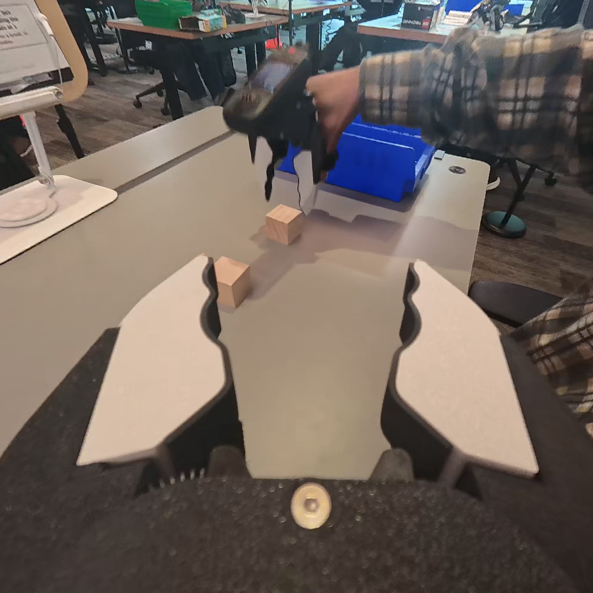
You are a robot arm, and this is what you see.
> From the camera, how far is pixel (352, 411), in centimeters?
approx. 30.5 cm
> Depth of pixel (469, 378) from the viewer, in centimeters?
approx. 7.4 cm
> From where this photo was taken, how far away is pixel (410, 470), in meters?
approx. 0.058 m
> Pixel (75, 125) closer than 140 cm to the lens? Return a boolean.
false
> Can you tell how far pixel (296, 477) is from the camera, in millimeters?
approx. 268 mm
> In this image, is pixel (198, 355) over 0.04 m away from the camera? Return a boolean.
true
